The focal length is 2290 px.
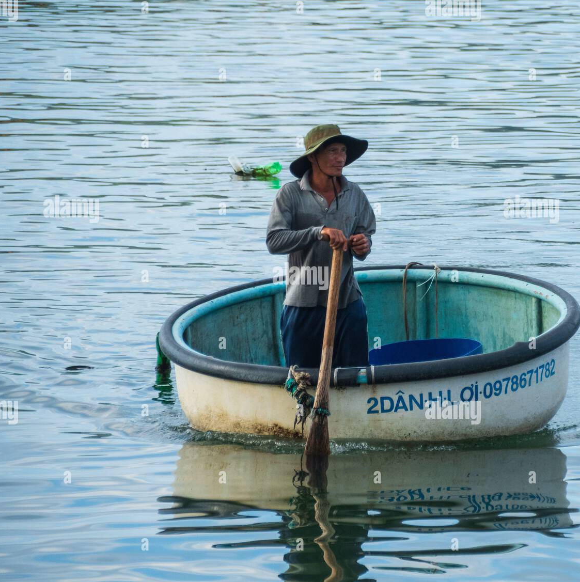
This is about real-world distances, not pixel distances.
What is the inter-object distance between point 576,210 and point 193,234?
16.3 ft

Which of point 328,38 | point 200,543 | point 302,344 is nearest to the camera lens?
point 200,543

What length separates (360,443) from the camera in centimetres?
1430

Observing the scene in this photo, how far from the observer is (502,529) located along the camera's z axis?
12.6 metres

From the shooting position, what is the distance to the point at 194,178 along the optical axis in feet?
107

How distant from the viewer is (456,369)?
45.1 feet

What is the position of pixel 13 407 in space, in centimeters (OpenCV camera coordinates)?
(-205, 86, 1693)

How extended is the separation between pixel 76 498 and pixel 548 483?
2.87 m

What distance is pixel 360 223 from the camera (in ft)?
47.7

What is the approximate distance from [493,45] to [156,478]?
40242 mm

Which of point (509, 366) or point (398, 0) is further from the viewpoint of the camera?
point (398, 0)

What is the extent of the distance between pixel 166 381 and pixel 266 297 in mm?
1030

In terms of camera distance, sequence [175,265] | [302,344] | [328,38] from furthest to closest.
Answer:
1. [328,38]
2. [175,265]
3. [302,344]

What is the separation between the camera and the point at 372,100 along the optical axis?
42227 millimetres

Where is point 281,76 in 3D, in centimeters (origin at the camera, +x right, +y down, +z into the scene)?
(-18, -439, 4699)

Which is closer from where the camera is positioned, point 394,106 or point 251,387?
point 251,387

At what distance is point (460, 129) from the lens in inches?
1476

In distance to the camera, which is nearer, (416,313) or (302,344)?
(302,344)

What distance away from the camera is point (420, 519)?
42.5 feet

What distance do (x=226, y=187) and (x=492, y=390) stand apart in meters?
17.4

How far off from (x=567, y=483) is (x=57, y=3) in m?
52.6

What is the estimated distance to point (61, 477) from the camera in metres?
14.4

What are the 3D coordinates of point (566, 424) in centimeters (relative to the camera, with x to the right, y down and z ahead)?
(193, 93, 1598)
